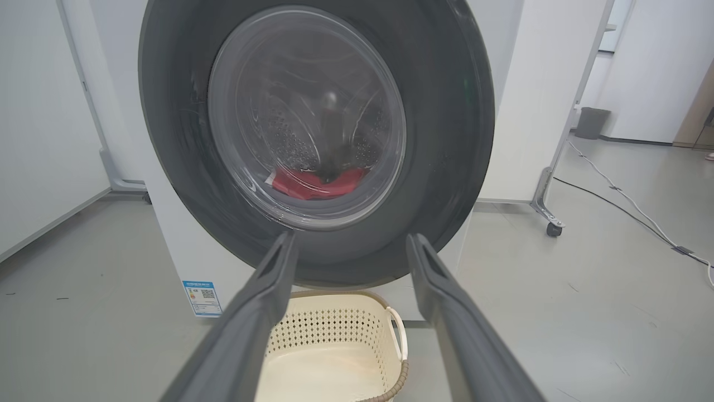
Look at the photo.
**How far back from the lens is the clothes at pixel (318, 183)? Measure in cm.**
51.6

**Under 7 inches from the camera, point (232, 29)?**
No

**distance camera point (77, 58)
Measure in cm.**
90.8

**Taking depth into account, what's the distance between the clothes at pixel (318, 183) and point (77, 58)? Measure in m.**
1.123

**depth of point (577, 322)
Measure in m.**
0.694

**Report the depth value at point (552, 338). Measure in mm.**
650

